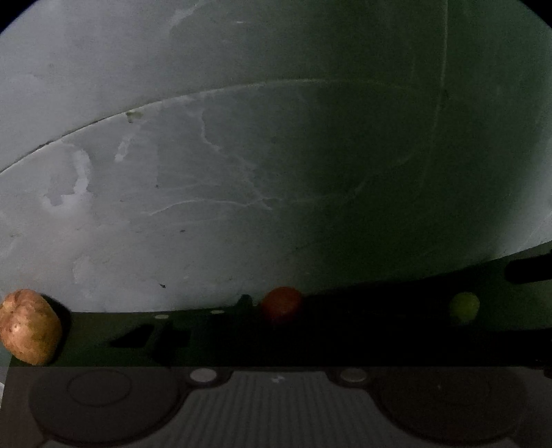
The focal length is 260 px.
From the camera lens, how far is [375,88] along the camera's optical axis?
0.097 metres

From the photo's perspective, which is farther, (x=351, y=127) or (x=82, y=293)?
(x=82, y=293)

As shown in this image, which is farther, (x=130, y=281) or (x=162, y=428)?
(x=130, y=281)

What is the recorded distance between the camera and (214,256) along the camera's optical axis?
152 millimetres

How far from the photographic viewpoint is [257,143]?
4.36 inches

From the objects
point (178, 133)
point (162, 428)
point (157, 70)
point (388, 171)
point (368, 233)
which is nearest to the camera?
point (162, 428)

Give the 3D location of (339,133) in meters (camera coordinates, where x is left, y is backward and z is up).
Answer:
(-0.028, -0.112, 0.050)

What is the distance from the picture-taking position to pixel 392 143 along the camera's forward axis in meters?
0.117

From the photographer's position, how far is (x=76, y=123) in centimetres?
8.5

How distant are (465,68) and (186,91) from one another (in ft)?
0.472

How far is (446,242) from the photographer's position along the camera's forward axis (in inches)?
6.73

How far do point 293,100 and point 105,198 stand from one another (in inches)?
4.30

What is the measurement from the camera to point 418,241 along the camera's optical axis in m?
0.165

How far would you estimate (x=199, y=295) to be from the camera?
173 millimetres

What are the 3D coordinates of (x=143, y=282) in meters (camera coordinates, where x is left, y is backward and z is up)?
(0.095, -0.160, -0.030)

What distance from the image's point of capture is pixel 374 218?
14.7 centimetres

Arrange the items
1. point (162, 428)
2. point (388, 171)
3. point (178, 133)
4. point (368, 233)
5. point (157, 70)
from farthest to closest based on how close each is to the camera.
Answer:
point (368, 233) > point (388, 171) > point (178, 133) > point (157, 70) > point (162, 428)

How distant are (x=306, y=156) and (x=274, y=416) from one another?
10.8cm

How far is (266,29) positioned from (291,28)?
10 millimetres

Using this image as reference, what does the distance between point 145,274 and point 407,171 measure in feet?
0.579

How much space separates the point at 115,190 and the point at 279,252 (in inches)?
4.01

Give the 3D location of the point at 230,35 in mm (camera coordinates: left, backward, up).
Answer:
(20, -77, 81)

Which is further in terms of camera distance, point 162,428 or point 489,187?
point 489,187
